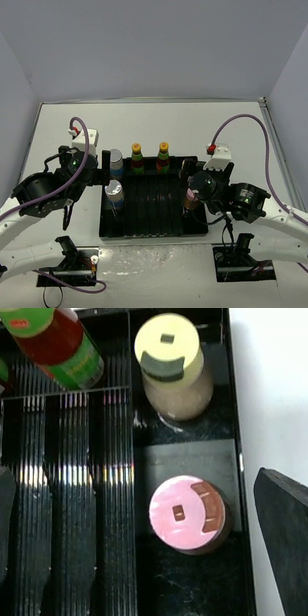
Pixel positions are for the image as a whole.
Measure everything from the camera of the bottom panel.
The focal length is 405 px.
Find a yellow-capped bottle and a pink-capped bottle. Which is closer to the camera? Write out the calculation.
Yellow-capped bottle: at (171, 372), depth ≈ 28.2 cm
Pink-capped bottle: at (186, 515), depth ≈ 25.5 cm
Depths: 25.5 < 28.2
Closer to the camera: pink-capped bottle
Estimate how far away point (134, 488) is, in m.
0.334
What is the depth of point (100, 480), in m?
0.378
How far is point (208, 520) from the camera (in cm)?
25.2
